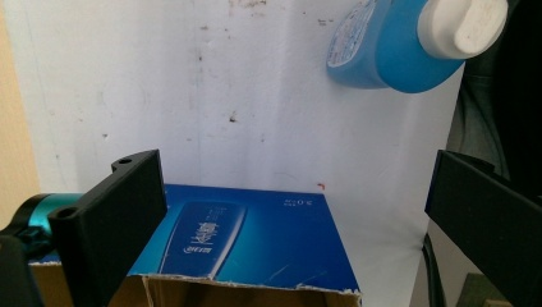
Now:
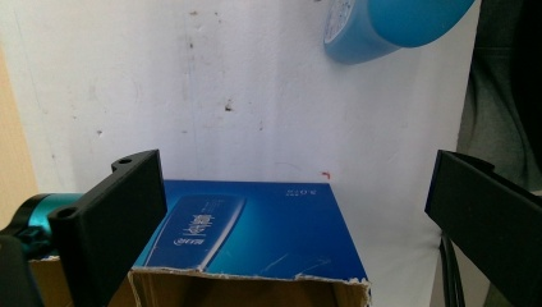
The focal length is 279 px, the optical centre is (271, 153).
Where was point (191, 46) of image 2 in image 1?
[199, 59]
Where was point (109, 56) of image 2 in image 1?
[118, 64]
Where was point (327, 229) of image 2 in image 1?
[323, 241]
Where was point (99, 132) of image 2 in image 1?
[104, 135]
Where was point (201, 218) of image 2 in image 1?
[206, 226]
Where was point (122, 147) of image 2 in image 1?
[126, 151]
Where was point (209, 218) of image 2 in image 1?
[213, 226]
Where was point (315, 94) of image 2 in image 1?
[315, 110]
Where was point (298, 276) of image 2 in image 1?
[299, 286]
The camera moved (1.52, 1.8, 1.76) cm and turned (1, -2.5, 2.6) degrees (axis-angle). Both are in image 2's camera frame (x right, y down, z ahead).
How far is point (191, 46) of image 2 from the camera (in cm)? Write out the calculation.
Match in image 1: (199, 59)
Lens distortion: small
With the camera's turn undone = (199, 59) rotated by (-1, 2.5, -2.6) degrees = (208, 68)
Disparity in y = 68 - 46 = 22 px
Pixels from centre = 68 - 153 = -85 px
Depth = (focal length × move down - pixels from centre × move ahead) / disparity = (279 × 1.8 - (-85) × 1.76) / 22 = (502.2 - (-149.6)) / 22 = 651.8 / 22 = 29.6 cm
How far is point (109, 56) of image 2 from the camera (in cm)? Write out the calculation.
Match in image 1: (118, 64)
Lens distortion: small
With the camera's turn undone = (118, 64) rotated by (-1, 2.5, -2.6) degrees = (131, 78)
Disparity in x = 131 - 109 = 22 px
Pixels from centre = 131 - 271 = -140 px
Depth = (focal length × move right - pixels from centre × move ahead) / disparity = (279 × 1.52 - (-140) × 1.76) / 22 = (424.08 - (-246.4)) / 22 = 670.48 / 22 = 30.5 cm
